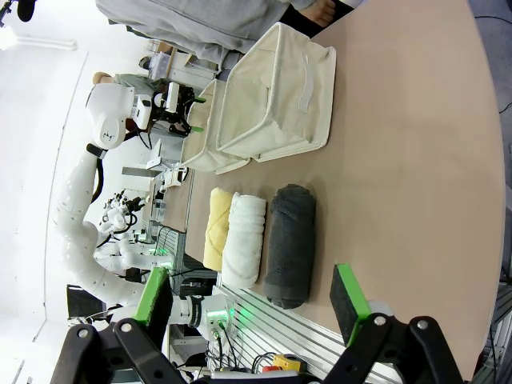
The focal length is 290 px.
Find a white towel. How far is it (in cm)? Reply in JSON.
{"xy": [244, 240], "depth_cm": 62.6}
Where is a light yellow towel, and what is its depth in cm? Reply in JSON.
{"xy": [216, 228], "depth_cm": 77.4}
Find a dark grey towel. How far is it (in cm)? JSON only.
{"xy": [290, 244], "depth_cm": 46.7}
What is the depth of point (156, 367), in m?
0.08
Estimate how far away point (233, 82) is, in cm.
70.7
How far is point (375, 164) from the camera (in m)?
0.41
